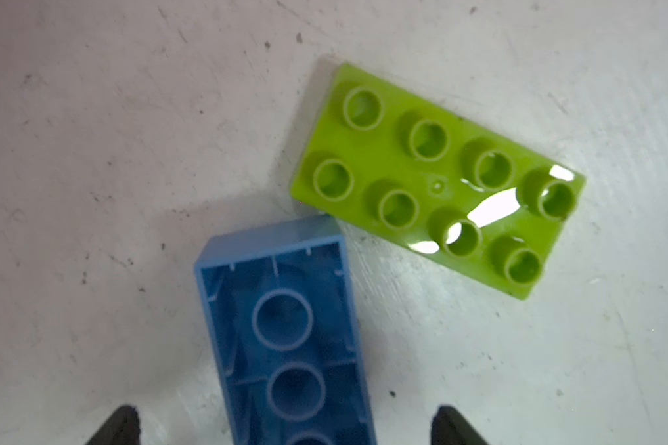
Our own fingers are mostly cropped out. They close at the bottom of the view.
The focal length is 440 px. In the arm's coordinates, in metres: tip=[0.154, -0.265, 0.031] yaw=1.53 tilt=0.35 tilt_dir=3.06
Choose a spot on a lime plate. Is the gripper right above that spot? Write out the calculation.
Lime plate: pixel (436, 179)
Going straight down, the gripper lands at: (280, 427)
Error right in the image ≈ 0.036 m
Error up in the image ≈ 0.051 m
Image right, in the arm's axes = (cos(yaw), sin(yaw)) = (cos(1.53), sin(1.53)) = (0.041, 0.999)
Image up, in the arm's axes = (-sin(yaw), cos(yaw)) = (-0.999, 0.041)
Move = error right × image right + error up × image up = 0.036 × (0.041, 0.999) + 0.051 × (-0.999, 0.041) = (-0.049, 0.038) m
Target = tip + move = (0.154, -0.265) + (-0.049, 0.038) = (0.105, -0.227) m
Distance to move = √((-0.049)² + 0.038²) = 0.062 m
Lined up (within 0.02 m)? 0.062 ≥ 0.02, so no
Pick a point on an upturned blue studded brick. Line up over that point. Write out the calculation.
Upturned blue studded brick: pixel (291, 390)
Going straight down, the gripper lands at: (280, 427)
Error right in the image ≈ 0.003 m
Error up in the image ≈ 0.006 m
Image right, in the arm's axes = (cos(yaw), sin(yaw)) = (cos(1.53), sin(1.53)) = (0.041, 0.999)
Image up, in the arm's axes = (-sin(yaw), cos(yaw)) = (-0.999, 0.041)
Move = error right × image right + error up × image up = 0.003 × (0.041, 0.999) + 0.006 × (-0.999, 0.041) = (-0.006, 0.003) m
Target = tip + move = (0.154, -0.265) + (-0.006, 0.003) = (0.148, -0.262) m
Distance to move = √((-0.006)² + 0.003²) = 0.007 m
Lined up before the move (within 0.02 m)? 0.007 < 0.02, so yes
